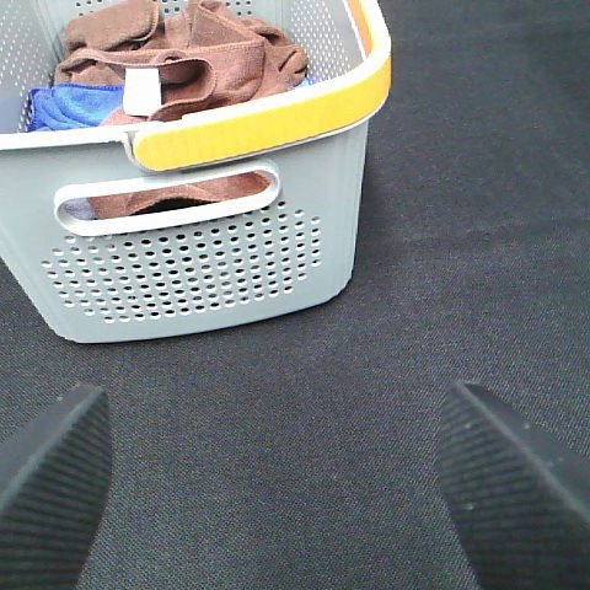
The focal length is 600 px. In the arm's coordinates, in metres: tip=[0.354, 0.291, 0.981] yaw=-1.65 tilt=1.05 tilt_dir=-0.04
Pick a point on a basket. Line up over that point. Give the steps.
Basket: pixel (202, 271)
Going straight down, the gripper lands: below the picture
Error right in the picture ≈ -0.054 m
Error up in the picture ≈ 0.190 m
Picture right, in the arm's axes = (cos(yaw), sin(yaw)) = (cos(-1.65), sin(-1.65)) = (-0.079, -0.997)
Picture up, in the arm's axes = (-sin(yaw), cos(yaw)) = (0.997, -0.079)
Move = error right · picture right + error up · picture up = -0.054 · (-0.079, -0.997) + 0.190 · (0.997, -0.079) = (0.194, 0.039) m
Goal = tip + move = (0.354, 0.291) + (0.194, 0.039) = (0.548, 0.330) m
Distance to move = √(0.194² + 0.039²) = 0.198 m
Lined up before the move (within 0.02 m)? 0.198 ≥ 0.02, so no
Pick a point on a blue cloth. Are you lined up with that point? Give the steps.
Blue cloth: pixel (68, 107)
Going straight down, the gripper lands: below the picture
Error right in the picture ≈ -0.175 m
Error up in the picture ≈ 0.364 m
Picture right, in the arm's axes = (cos(yaw), sin(yaw)) = (cos(-1.65), sin(-1.65)) = (-0.079, -0.997)
Picture up, in the arm's axes = (-sin(yaw), cos(yaw)) = (0.997, -0.079)
Move = error right · picture right + error up · picture up = -0.175 · (-0.079, -0.997) + 0.364 · (0.997, -0.079) = (0.377, 0.146) m
Goal = tip + move = (0.354, 0.291) + (0.377, 0.146) = (0.731, 0.437) m
Distance to move = √(0.377² + 0.146²) = 0.404 m
Lined up (within 0.02 m)? 0.404 ≥ 0.02, so no
